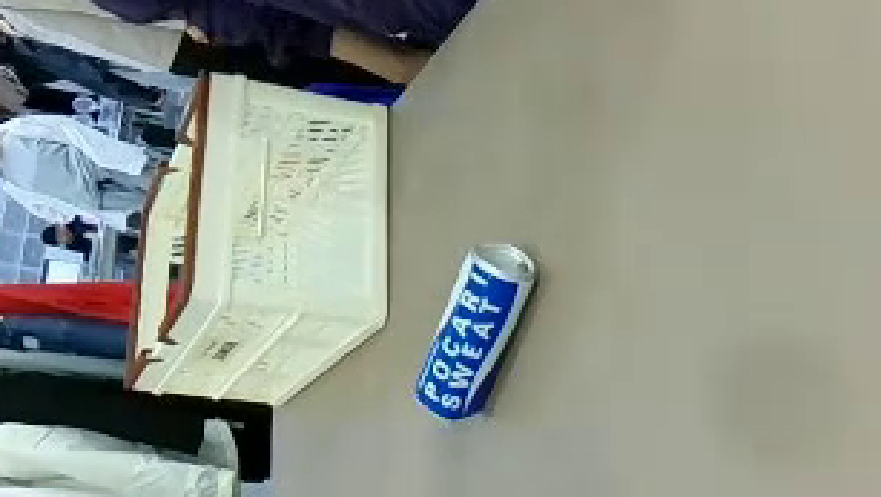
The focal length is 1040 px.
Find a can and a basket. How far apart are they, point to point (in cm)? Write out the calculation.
Can: at (492, 285), depth ≈ 73.5 cm
Basket: at (262, 257), depth ≈ 99.0 cm
Gap across the image ≈ 19.4 cm
Depth gap = 99.0 − 73.5 = 25.5 cm
Straight-line distance = √(gap across the image² + depth gap²) = √(19.4² + 25.5²) = 32.0 cm
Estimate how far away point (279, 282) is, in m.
0.987
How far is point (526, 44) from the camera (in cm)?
81.0
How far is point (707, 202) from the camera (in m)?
0.566
